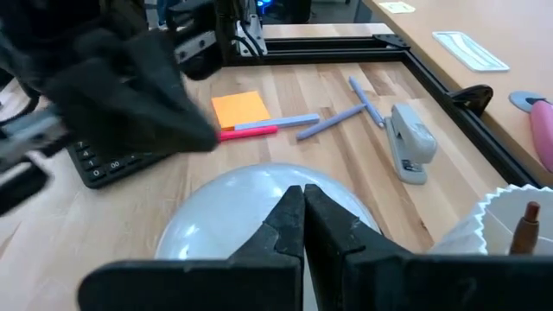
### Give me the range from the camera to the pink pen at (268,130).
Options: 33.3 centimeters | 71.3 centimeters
33.3 centimeters

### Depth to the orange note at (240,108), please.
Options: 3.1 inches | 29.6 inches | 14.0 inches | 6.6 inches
14.0 inches

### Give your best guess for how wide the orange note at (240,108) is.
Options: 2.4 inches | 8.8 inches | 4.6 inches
2.4 inches

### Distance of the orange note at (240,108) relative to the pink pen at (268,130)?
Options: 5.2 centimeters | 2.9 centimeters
5.2 centimeters

